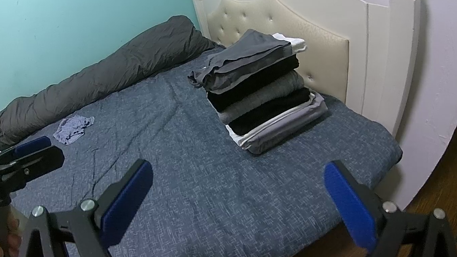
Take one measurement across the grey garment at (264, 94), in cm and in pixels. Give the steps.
Actual size ≈ 21.8 cm
Opposite edges: (219, 117), (301, 77)
Size in the image = √((301 − 219)² + (117 − 77)²) = 91 px
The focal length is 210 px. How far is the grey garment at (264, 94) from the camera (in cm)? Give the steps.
Distance = focal length × actual size ÷ size in the image = 210 × 21.8 ÷ 91 = 50.3 cm
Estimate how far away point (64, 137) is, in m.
0.776
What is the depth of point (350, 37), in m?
0.495
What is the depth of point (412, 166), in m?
0.488
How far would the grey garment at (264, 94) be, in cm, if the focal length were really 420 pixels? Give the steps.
Distance = focal length × actual size ÷ size in the image = 420 × 21.8 ÷ 91 = 100.6 cm
